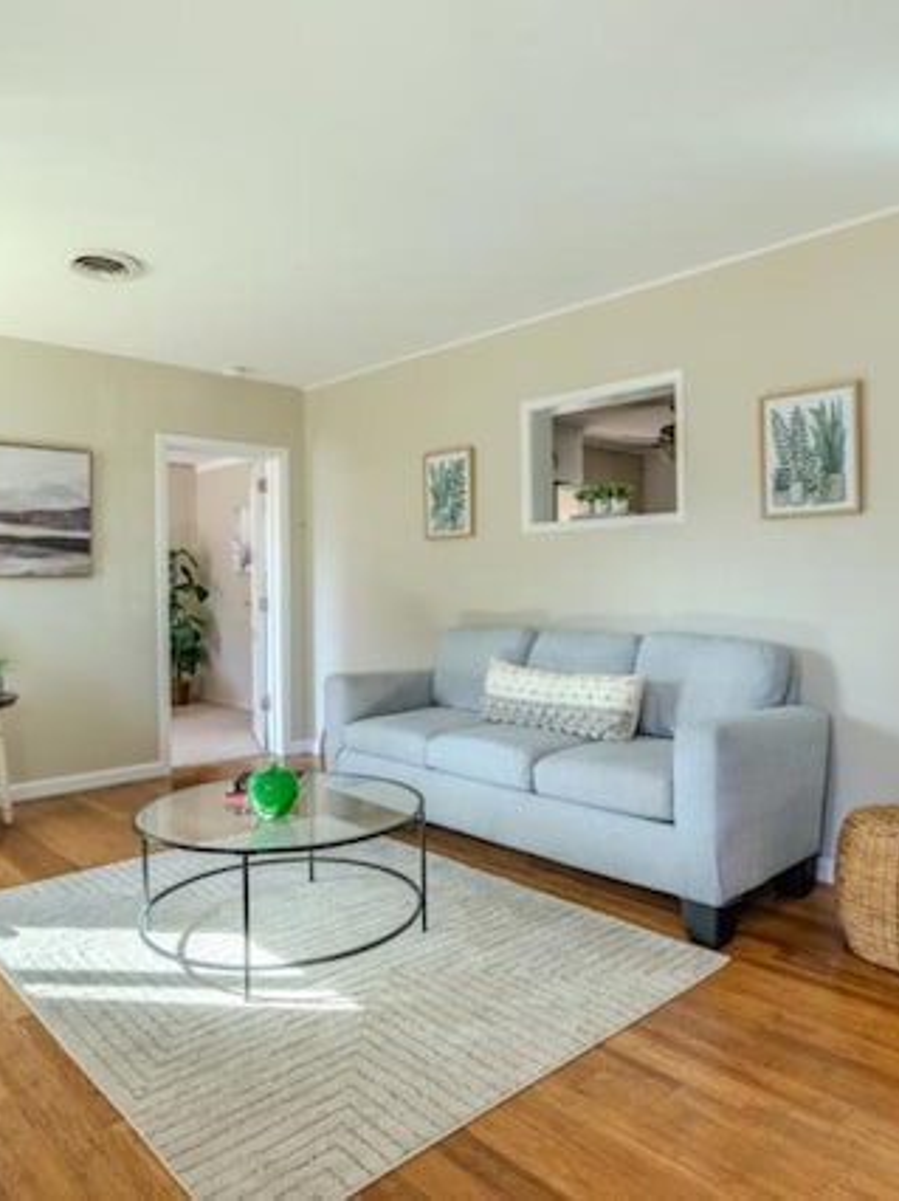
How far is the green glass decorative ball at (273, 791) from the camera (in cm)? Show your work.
Edges: (273, 762), (273, 820)
True size ≈ 18.5 cm
Apparent size = 820 - 762 = 58 px
Focal length ≈ 830 px
Distance = focal length * true size / apparent size = 830 * 18.5 / 58 = 264.7 cm
